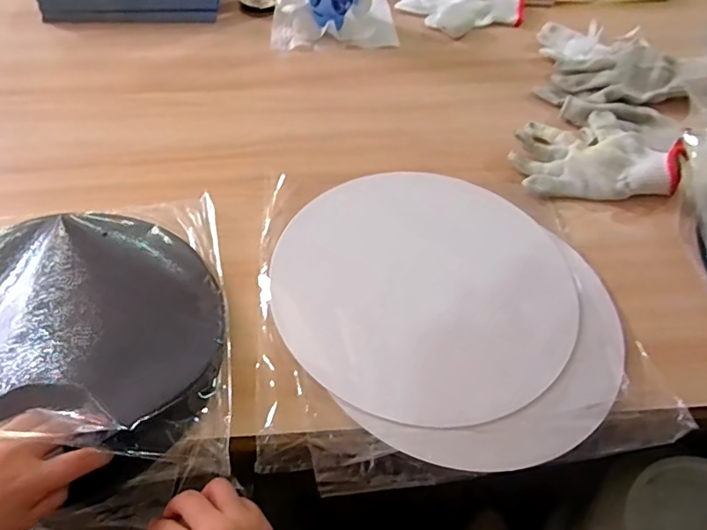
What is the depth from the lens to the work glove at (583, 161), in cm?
59.6
